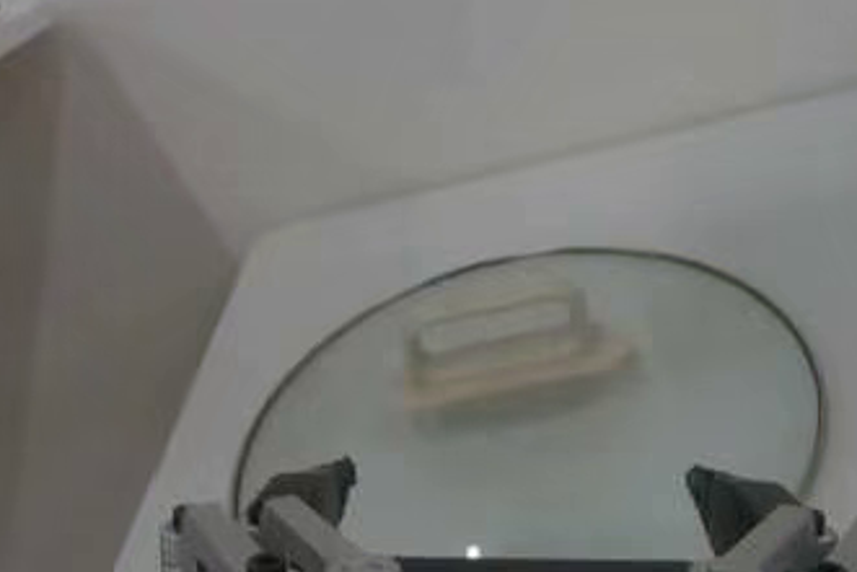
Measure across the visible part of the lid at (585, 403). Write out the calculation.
Physical span ~ 27.8 cm
Edge pixels: (269, 398), (820, 407)
Span in the image = sqrt((820 - 269)**2 + (407 - 398)**2) = 551 px
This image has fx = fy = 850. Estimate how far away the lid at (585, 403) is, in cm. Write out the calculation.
Depth = focal length * physical span / span in the image = 850 * 27.8 / 551 = 42.9 cm
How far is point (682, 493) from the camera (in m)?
0.346
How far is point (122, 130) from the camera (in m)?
0.619
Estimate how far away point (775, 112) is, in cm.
61.7
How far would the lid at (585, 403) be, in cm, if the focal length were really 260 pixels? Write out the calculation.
Depth = focal length * physical span / span in the image = 260 * 27.8 / 551 = 13.1 cm
